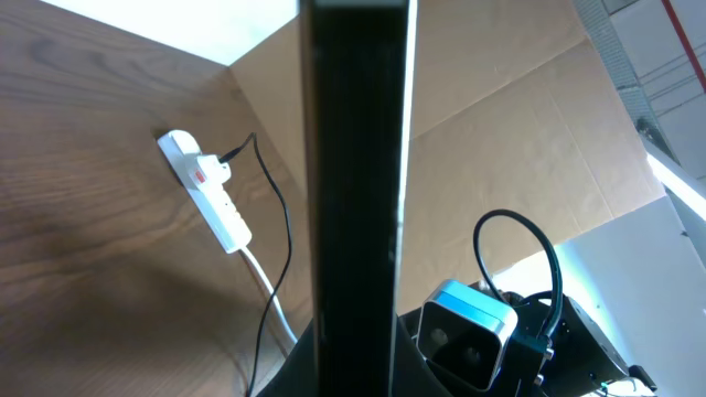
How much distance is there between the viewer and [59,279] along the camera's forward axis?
0.318 m

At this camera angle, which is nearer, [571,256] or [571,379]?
[571,379]

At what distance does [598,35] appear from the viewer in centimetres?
264.9

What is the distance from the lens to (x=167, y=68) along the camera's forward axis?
0.664 m

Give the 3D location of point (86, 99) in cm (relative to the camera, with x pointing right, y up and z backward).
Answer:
(-34.1, 12.6, -44.9)

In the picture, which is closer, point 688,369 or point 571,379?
point 571,379

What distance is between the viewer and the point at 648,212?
3.144 m

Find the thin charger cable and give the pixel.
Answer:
(288,226)

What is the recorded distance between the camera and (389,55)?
0.140 feet

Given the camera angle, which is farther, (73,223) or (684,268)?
(684,268)

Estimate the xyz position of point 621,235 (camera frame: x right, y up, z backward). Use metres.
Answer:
(2.411, -0.330, -3.225)

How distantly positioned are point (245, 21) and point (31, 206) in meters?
0.613

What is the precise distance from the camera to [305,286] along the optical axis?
2.425 ft

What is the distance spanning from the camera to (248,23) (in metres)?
0.801

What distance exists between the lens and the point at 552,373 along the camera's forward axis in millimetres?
230

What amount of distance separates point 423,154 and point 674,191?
259.7cm

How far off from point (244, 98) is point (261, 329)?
0.626 m

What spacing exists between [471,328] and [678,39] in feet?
11.107
